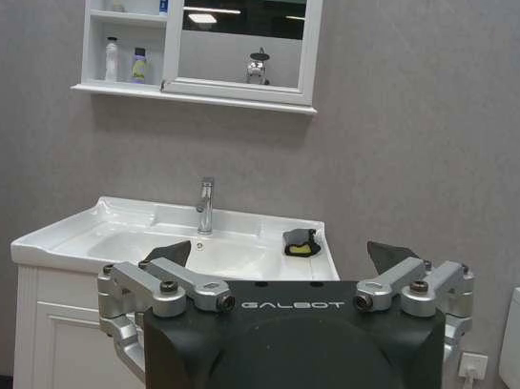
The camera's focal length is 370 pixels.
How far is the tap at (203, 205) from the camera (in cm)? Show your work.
Real span ≈ 19.3 cm
Edges: (202, 234), (206, 177)
Apparent span = sqrt((206 - 202)^2 + (234 - 177)^2) = 57 px
Depth = focal length * real span / apparent span = 370 * 19.3 / 57 = 125.3 cm
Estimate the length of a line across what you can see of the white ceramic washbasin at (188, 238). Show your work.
Real span ≈ 82.2 cm
Edges: (32, 232), (327, 244)
Apparent span = sqrt((327 - 32)^2 + (244 - 232)^2) = 295 px
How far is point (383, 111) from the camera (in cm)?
125.1
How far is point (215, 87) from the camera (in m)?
1.162
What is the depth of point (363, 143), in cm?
126.6
